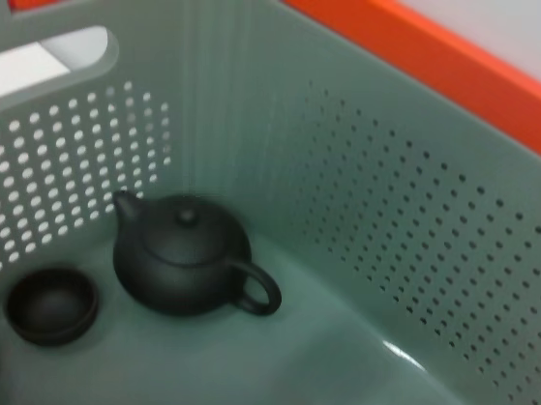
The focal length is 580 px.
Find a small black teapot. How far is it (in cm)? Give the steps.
Pixel: (183, 250)
Edge pixels: (113, 252), (250, 252)
Span in pixels = 250 − 113 = 137 px
Real span ≈ 7.9 cm
Distance from the camera = focal length × real span ÷ span in pixels = 580 × 7.9 ÷ 137 = 33.4 cm
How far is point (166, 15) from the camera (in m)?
0.287
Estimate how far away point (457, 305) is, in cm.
31.4
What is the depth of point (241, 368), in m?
0.337
